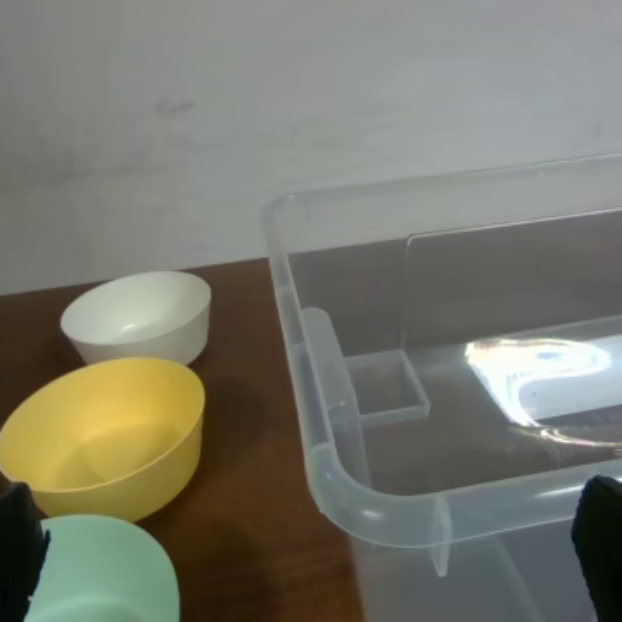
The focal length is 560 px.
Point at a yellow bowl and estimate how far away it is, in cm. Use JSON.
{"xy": [99, 439], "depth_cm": 37.3}
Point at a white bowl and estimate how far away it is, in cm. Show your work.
Pixel: (137, 317)
Endpoints: (61, 317), (208, 317)
Span in pixels = 208 - 61 = 147 px
Physical span ~ 12.1 cm
Depth = focal length * physical span / span in pixels = 560 * 12.1 / 147 = 46.1 cm
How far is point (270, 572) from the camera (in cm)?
28.0
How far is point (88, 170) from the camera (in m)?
0.571
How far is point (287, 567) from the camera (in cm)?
28.2
